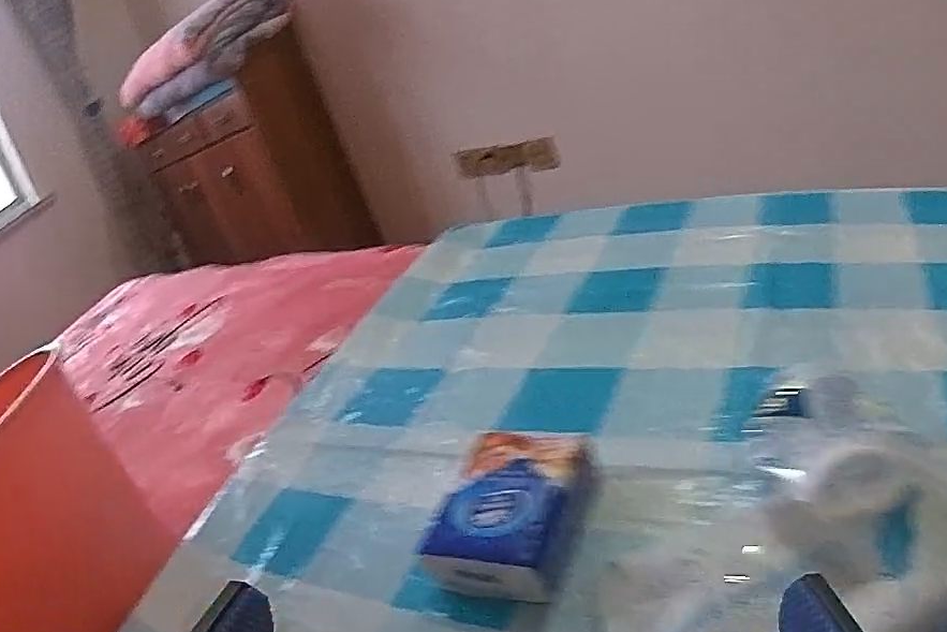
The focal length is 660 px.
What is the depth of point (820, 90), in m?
1.230
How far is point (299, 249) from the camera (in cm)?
211.1
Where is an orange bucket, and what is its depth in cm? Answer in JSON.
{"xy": [17, 472], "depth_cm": 25.8}
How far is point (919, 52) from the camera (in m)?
1.046
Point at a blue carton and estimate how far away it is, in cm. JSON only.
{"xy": [505, 530], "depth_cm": 25.3}
